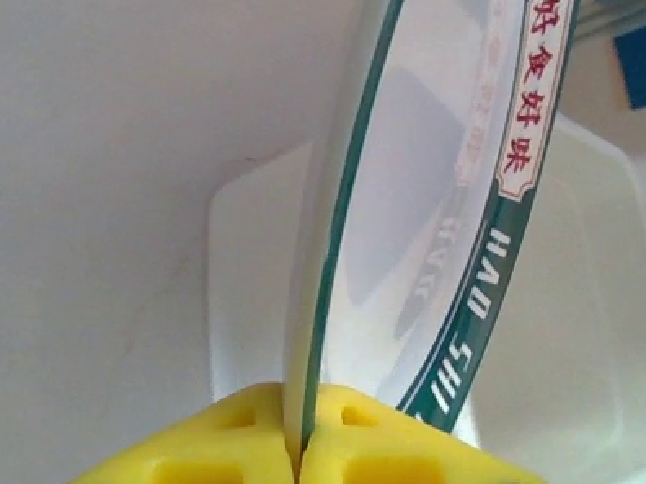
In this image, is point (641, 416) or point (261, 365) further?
point (641, 416)

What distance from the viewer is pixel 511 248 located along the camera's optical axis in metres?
0.19

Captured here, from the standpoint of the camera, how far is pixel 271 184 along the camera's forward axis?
0.36 m

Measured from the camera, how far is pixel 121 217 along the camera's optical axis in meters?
0.36

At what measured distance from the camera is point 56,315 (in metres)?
0.32

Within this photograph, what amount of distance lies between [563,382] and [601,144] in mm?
189

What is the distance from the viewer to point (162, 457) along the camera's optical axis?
0.237 ft

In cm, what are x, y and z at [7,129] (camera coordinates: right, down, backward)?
(-16.3, -5.8, -31.9)

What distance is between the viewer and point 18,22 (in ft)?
1.09

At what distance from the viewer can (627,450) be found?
456mm

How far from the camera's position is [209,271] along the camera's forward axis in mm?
400

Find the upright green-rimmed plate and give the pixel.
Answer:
(452, 119)

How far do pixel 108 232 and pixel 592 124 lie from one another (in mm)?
659

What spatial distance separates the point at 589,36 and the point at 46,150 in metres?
0.70

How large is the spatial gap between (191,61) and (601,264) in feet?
1.16

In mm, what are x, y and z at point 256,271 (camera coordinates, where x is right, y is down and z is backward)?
(-37, 16, -360)

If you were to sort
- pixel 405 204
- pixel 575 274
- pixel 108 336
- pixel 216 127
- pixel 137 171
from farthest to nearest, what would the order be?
pixel 575 274
pixel 216 127
pixel 137 171
pixel 108 336
pixel 405 204

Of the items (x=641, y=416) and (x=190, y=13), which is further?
(x=641, y=416)
